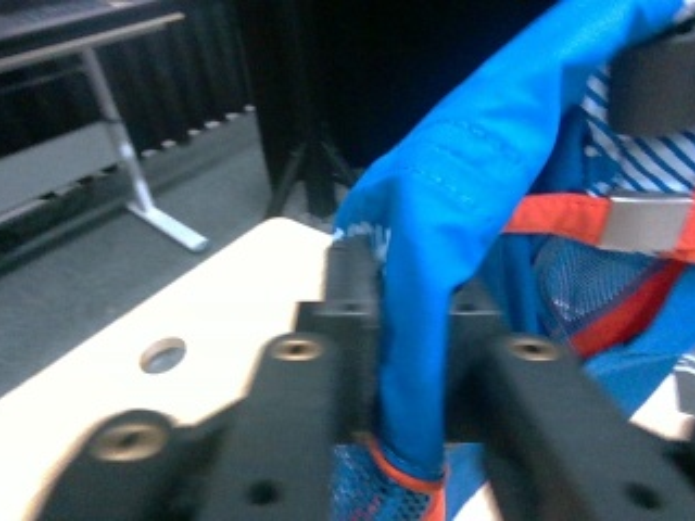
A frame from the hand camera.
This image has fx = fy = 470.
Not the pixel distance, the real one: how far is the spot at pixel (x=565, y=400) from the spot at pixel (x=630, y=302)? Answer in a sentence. The Euclidean distance from the spot at pixel (x=565, y=400) to the spot at pixel (x=630, y=302) measures 12.0 cm.
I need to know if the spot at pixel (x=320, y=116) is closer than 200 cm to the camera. yes
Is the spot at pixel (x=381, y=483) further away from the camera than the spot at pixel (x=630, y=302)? no
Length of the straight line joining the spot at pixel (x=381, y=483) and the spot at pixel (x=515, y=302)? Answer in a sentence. The straight-line distance between the spot at pixel (x=381, y=483) and the spot at pixel (x=515, y=302) is 7.9 cm.
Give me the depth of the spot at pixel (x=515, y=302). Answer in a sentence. The camera is separated from the spot at pixel (x=515, y=302) by 15.5 cm.
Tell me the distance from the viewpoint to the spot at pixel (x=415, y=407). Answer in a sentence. In camera coordinates, the spot at pixel (x=415, y=407) has a depth of 8.2 cm.
